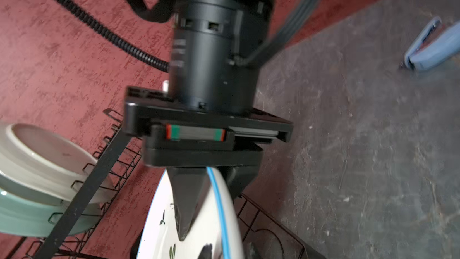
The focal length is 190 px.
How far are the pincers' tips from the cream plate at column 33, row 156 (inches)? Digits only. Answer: 11.4
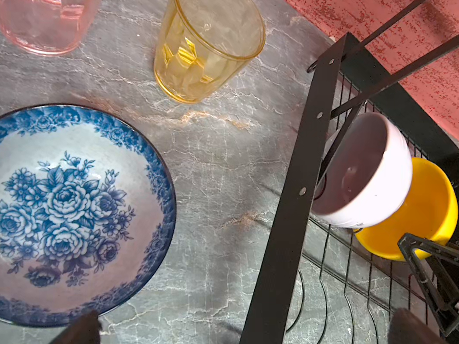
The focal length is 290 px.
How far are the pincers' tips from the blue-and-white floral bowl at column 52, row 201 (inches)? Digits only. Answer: 6.8
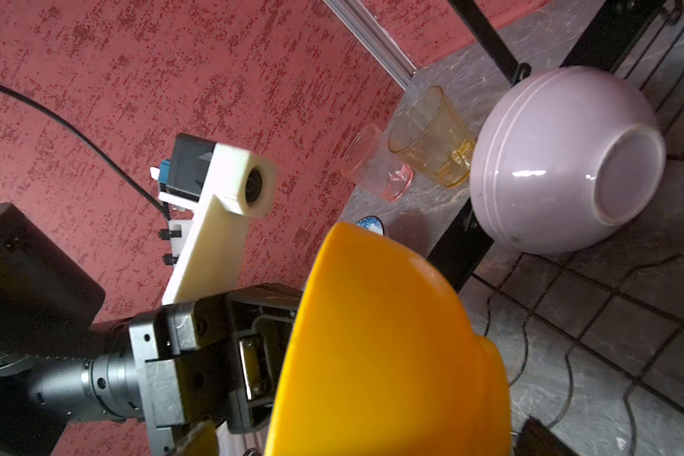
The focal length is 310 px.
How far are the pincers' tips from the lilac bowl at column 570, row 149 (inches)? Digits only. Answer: 6.5
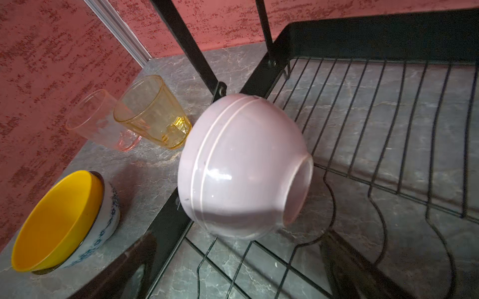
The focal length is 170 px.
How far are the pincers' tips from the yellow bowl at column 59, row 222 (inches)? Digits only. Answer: 11.7
